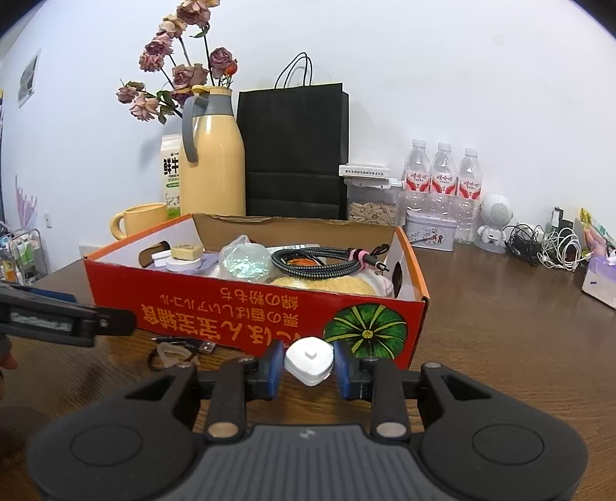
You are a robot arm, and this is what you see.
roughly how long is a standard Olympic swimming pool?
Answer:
50 metres
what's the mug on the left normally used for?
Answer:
It's normally used for drinking hot drinks such as coffee or tea.
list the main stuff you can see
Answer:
I can see a red box of mixed items, a yellow jug, dried-looking flowers, a mug, a black paper bag, water bottles, tangled cables and a black gripper.
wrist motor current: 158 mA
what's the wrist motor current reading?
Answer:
The wrist motor current reads 158 mA.
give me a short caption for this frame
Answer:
A gripper holds a small white object in front of an open box of odds and ends on a wooden table.
The point seen at (309, 360) vs the spot at (309, 42): is the first one nearer the camera? Write 1 for yes and 0 for no.
Answer:
1
